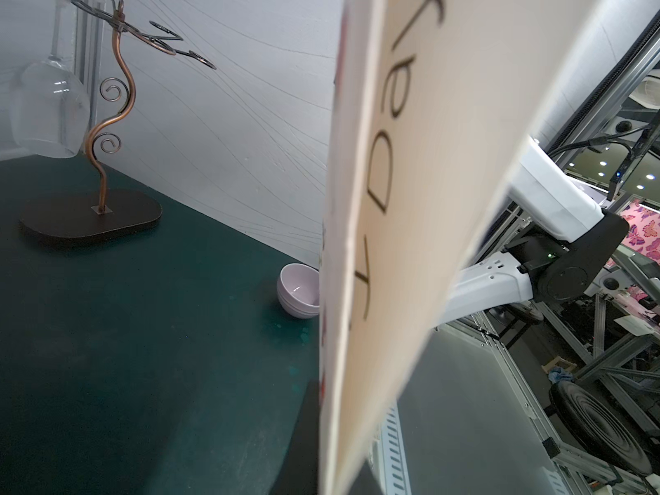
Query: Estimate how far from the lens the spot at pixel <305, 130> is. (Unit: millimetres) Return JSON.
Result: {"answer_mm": 632}
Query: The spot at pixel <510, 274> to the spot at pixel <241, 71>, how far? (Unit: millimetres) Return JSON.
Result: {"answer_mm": 629}
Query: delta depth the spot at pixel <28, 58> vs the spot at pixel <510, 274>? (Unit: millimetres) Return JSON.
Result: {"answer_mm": 80}
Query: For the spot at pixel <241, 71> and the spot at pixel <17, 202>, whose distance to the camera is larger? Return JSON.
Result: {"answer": "spot at pixel <241, 71>"}
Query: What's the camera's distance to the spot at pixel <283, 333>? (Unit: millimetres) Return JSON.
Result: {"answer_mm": 516}
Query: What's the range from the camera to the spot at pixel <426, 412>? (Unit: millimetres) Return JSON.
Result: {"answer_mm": 537}
